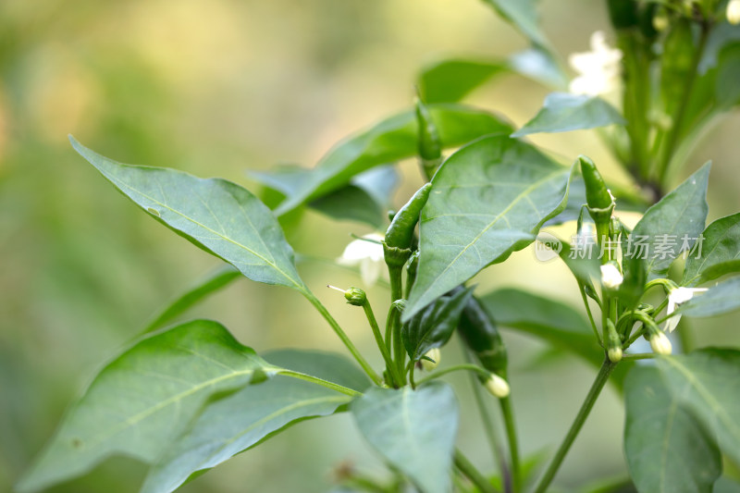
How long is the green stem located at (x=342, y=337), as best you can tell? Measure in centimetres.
End to end, the green stem located at (x=342, y=337) spans about 2.8 centimetres.
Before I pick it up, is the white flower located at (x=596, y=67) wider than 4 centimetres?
no
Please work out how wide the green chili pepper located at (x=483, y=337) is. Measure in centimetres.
The estimated width of the green chili pepper located at (x=483, y=337) is 0.9 centimetres.
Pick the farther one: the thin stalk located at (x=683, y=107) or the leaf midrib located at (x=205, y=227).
Depth comparison of the thin stalk located at (x=683, y=107) and the leaf midrib located at (x=205, y=227): the farther is the thin stalk.
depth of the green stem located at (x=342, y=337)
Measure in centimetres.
From the lens, the green stem located at (x=342, y=337) is about 24.9 centimetres away.
